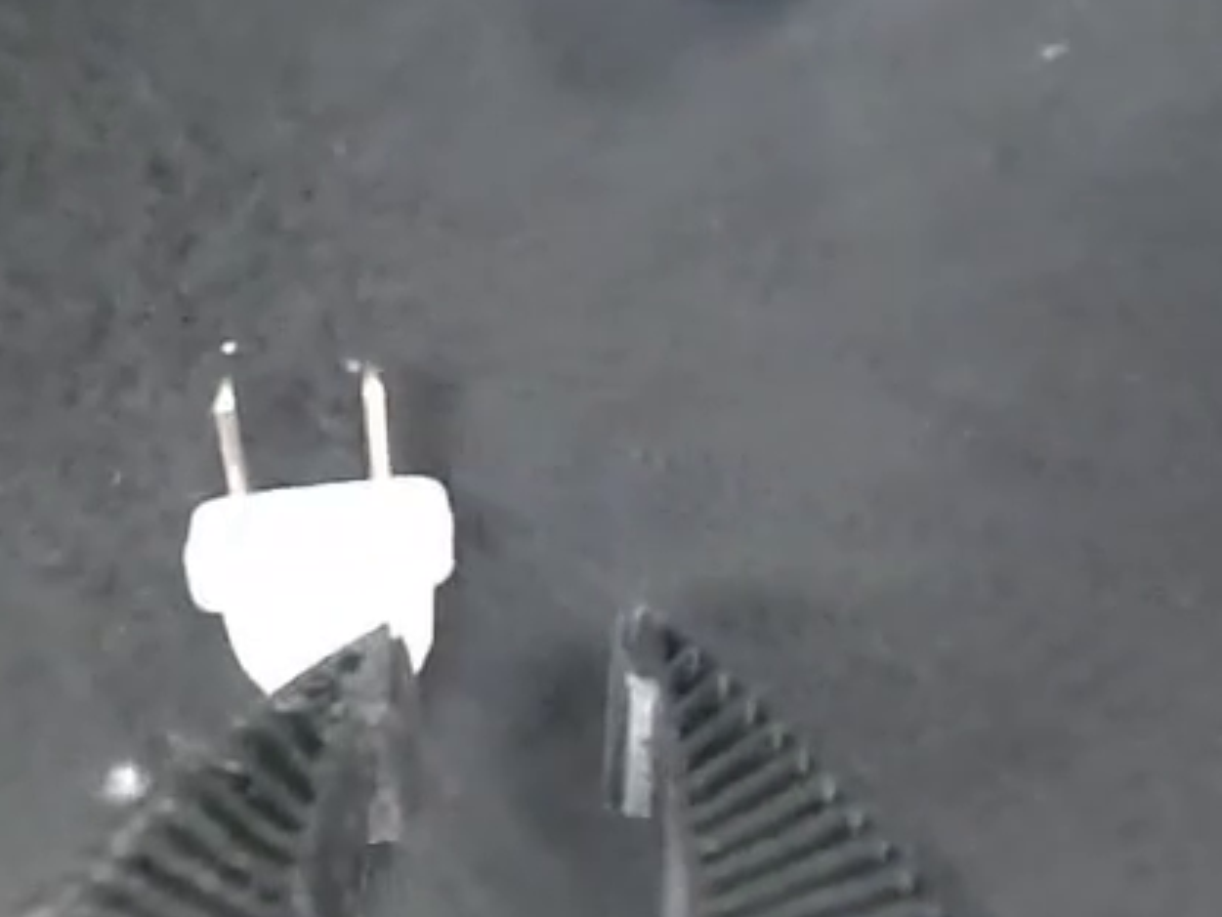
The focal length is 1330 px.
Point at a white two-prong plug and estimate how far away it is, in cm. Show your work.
Position in the image: (315, 561)
Endpoints: (185, 544), (452, 507)
Size in pixels = sqrt((452 - 185)^2 + (544 - 507)^2) = 270 px
Physical size ≈ 2.7 cm
Distance from the camera = focal length * physical size / size in pixels = 1330 * 2.7 / 270 = 13.3 cm
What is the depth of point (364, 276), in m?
0.123
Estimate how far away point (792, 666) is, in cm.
14.2
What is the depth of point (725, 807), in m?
0.102
